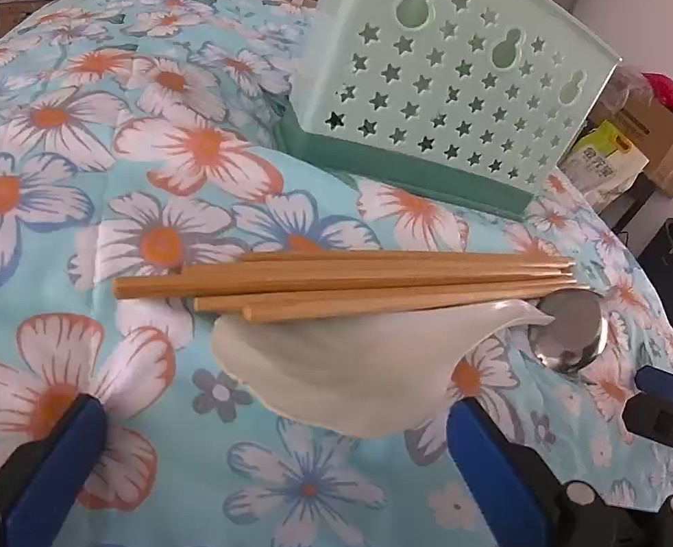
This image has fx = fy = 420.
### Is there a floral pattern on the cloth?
Yes, the cloth is covered in flowers.

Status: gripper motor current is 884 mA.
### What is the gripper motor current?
884 mA

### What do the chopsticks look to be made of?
They appear to be made of wood or bamboo.

### Point (316, 325) or point (305, 84): which one is nearer the camera?
Point (316, 325)

### The mint-green star-punched plastic utensil basket located at (450, 88) is how far from the camera? Answer in centimetres. No need to be exact.
20cm

### Can you tell me which is farther away, the white ceramic soup spoon located at (340, 369) or point (590, 309)?
Point (590, 309)

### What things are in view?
There are chopsticks, a white spoon, a shiny metal spoon end, a pale green basket, a flowered cloth, a yellow and white packet, a cardboard box and blue and black gripper fingers.

